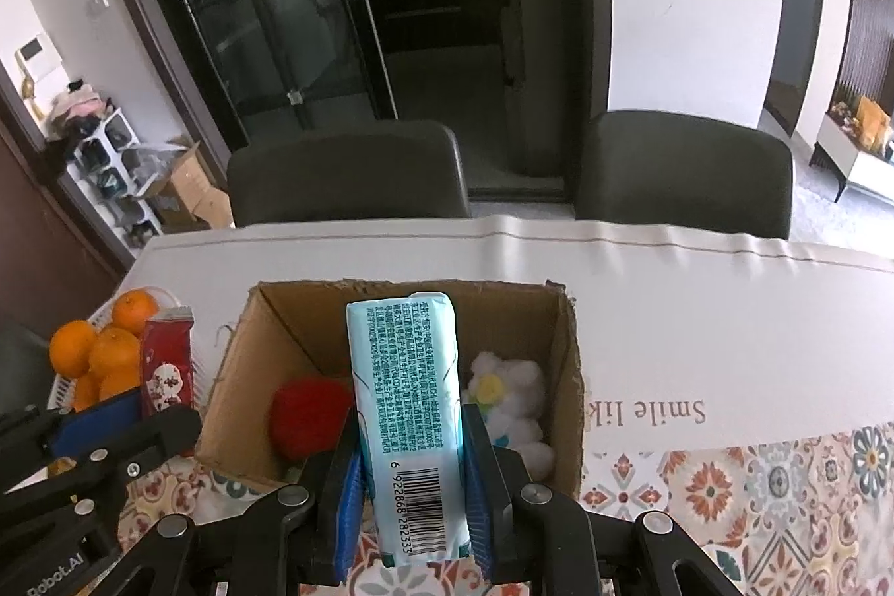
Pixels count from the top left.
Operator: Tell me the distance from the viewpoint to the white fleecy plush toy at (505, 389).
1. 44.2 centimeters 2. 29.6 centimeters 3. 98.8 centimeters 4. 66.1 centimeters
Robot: 2
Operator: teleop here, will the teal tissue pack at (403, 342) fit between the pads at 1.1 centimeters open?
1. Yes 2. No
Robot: 2
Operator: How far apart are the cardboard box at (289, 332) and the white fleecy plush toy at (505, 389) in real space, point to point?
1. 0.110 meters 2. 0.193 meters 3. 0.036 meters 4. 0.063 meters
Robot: 2
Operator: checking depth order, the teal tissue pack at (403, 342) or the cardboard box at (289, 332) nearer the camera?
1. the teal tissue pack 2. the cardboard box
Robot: 1
